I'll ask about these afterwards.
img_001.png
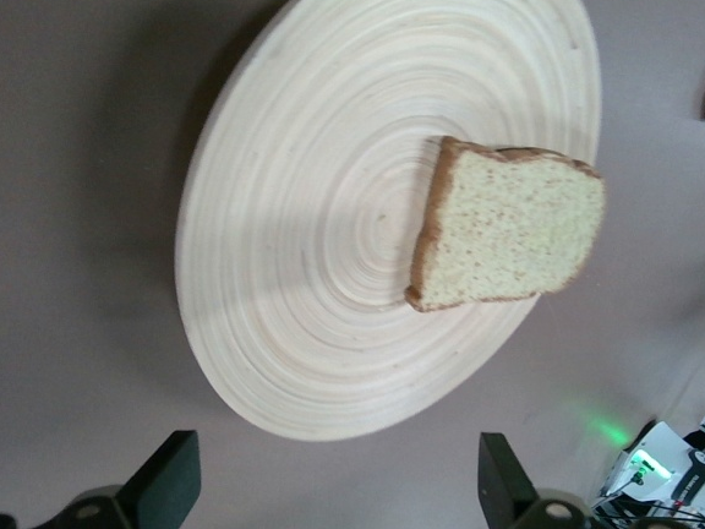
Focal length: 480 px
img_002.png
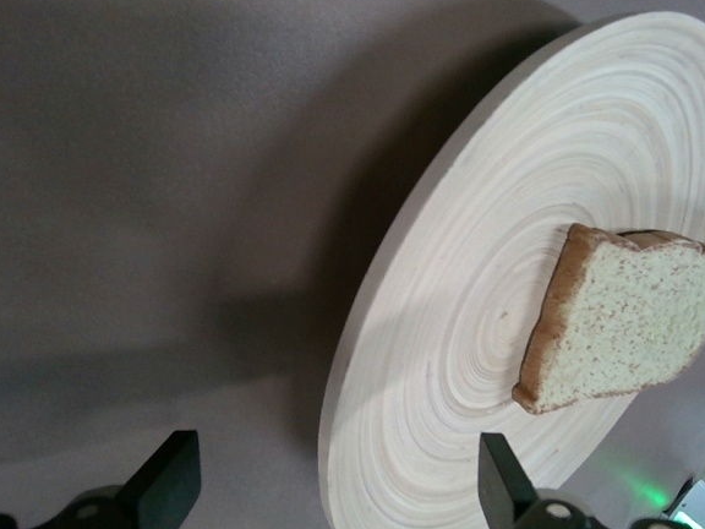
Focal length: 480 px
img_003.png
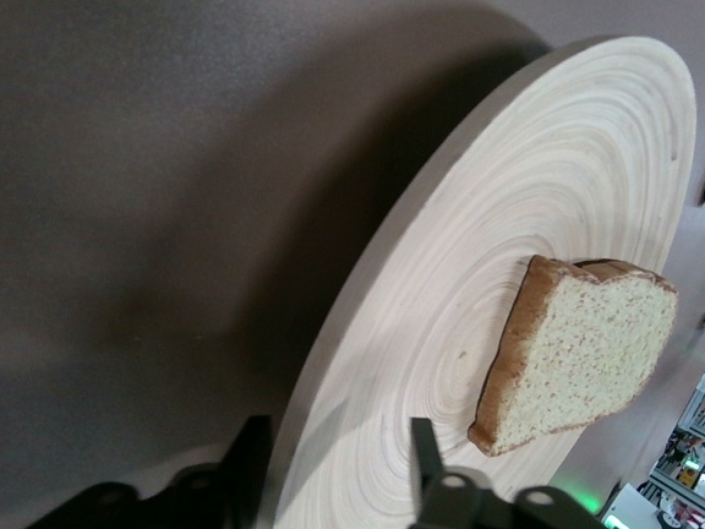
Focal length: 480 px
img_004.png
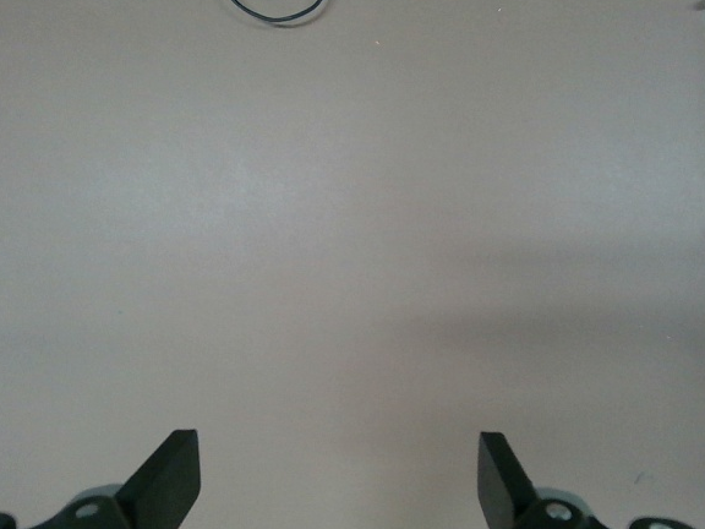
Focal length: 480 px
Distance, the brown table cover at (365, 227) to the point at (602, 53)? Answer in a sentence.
The distance from the brown table cover at (365, 227) to the point at (602, 53) is 36.6 centimetres.
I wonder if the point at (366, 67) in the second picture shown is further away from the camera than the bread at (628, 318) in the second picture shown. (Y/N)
N.
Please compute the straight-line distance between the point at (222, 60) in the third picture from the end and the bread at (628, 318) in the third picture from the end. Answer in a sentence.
As the crow flies, the point at (222, 60) in the third picture from the end to the bread at (628, 318) in the third picture from the end is 26.8 centimetres.
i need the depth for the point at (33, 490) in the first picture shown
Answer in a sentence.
The scene depth at the point at (33, 490) in the first picture shown is 25.3 centimetres.
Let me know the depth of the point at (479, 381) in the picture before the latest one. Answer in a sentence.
The camera sees the point at (479, 381) in the picture before the latest one at a depth of 25.5 centimetres.
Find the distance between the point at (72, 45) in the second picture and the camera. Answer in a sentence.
By my estimate, the point at (72, 45) in the second picture is 11.6 centimetres from the camera.
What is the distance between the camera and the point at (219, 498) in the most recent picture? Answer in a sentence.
The point at (219, 498) in the most recent picture lies at roughly 66.6 centimetres from the camera.
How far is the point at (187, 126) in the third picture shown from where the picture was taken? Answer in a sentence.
In camera coordinates, the point at (187, 126) in the third picture shown has a depth of 11.6 centimetres.
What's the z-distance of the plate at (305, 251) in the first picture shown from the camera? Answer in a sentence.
Relative to the camera, the plate at (305, 251) in the first picture shown sits at a depth of 26.8 centimetres.
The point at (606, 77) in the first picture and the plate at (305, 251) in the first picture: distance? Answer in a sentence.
The distance of the point at (606, 77) in the first picture from the plate at (305, 251) in the first picture is about 29.9 centimetres.
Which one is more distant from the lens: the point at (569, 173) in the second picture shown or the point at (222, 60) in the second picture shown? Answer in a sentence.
Of the point at (569, 173) in the second picture shown and the point at (222, 60) in the second picture shown, the camera is farther from the point at (569, 173) in the second picture shown.
